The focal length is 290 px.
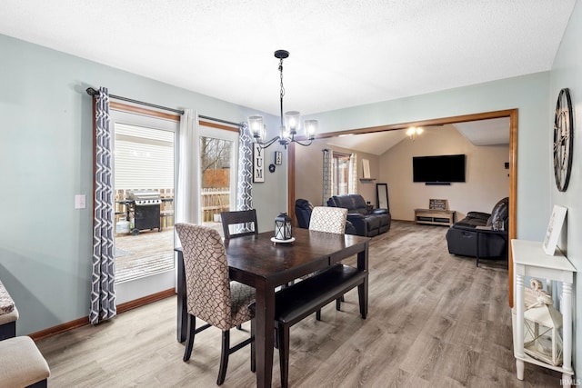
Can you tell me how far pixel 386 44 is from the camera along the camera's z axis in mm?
2424

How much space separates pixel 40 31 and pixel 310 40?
210 cm

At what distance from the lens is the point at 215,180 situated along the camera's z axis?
13.0ft

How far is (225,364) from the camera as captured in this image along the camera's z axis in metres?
1.89

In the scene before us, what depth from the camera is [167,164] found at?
11.1ft

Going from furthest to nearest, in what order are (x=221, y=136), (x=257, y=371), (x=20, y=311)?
(x=221, y=136) > (x=20, y=311) > (x=257, y=371)

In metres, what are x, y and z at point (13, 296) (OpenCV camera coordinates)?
(-2.23, 0.82, 2.30)

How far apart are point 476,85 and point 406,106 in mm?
785

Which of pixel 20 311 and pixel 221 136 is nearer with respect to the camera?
pixel 20 311

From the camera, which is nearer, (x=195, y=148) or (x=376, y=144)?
(x=195, y=148)

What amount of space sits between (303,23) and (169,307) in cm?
301

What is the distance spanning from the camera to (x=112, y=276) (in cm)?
276

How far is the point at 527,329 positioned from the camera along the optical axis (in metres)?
2.09

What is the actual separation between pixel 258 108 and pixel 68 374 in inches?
145

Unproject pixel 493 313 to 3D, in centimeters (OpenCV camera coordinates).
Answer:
(206, 122, 292)

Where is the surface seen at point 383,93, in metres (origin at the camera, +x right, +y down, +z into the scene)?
(1.19, -1.30, 3.69)

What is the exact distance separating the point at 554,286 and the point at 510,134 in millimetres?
1627

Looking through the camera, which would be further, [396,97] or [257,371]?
[396,97]

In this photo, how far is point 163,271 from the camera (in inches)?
132

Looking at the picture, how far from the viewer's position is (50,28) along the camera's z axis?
2.19 metres

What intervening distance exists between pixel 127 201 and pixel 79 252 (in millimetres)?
651

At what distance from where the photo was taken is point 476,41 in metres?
2.38

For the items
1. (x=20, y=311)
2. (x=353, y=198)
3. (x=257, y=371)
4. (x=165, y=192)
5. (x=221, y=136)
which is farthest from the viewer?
(x=353, y=198)
